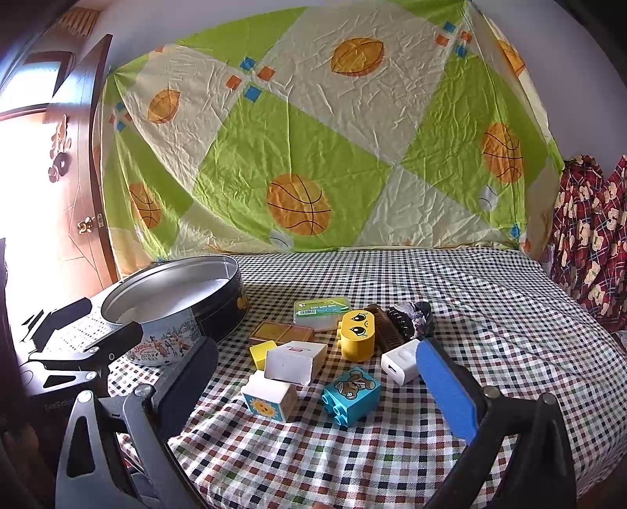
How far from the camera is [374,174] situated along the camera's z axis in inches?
20.16

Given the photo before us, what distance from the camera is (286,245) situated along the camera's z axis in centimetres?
63.4

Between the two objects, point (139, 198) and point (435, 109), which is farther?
point (139, 198)

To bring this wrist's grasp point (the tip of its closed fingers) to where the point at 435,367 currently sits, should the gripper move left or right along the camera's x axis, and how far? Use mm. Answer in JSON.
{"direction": "right", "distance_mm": 49}

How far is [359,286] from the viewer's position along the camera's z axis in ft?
1.388

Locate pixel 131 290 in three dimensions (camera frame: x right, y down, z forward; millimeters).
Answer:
(-370, 41, 377)

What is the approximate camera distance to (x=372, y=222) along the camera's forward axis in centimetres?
56.1

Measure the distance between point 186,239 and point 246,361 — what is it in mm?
543

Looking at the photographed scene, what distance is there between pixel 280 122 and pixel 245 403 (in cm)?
55.9

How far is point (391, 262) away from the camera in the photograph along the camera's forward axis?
0.511 m

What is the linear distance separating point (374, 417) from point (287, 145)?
550mm

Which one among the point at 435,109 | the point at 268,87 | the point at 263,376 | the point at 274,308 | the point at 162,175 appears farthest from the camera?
the point at 162,175

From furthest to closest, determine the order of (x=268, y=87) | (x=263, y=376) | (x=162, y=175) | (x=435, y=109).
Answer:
(x=162, y=175) → (x=268, y=87) → (x=435, y=109) → (x=263, y=376)

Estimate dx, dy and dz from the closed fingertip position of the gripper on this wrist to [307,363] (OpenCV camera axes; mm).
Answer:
(-8, 38, 52)

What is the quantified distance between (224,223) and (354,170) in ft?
1.228

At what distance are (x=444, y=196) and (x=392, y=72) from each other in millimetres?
332

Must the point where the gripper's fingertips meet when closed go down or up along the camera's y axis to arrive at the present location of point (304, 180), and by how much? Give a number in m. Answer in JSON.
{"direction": "up", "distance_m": 0.247}

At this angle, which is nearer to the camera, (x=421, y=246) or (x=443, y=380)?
(x=443, y=380)

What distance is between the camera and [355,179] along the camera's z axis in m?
0.523

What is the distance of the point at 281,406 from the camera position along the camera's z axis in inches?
6.78

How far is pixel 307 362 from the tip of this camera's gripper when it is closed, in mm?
65

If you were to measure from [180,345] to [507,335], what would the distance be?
1.378 ft

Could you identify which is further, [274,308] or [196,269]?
[196,269]

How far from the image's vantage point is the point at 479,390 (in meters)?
0.062

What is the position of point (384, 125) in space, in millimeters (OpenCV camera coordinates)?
(156, -329, 464)

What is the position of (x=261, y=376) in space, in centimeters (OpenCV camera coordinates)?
(-5.0, 9.8, 20.1)

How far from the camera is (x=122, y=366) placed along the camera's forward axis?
0.237 meters
